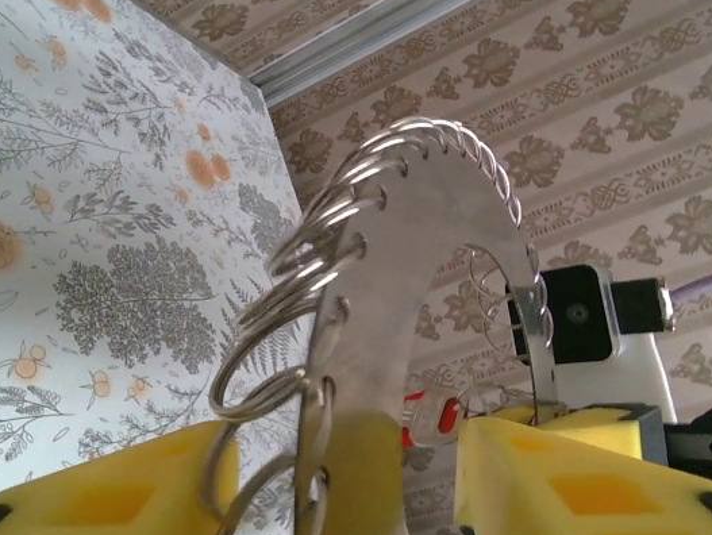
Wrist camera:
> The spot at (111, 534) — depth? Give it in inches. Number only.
2.3
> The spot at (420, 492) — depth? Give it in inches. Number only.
26.9
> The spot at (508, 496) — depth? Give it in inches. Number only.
3.0
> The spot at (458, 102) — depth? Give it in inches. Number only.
27.0
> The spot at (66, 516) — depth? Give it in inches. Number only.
2.6
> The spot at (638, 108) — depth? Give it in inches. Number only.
24.2
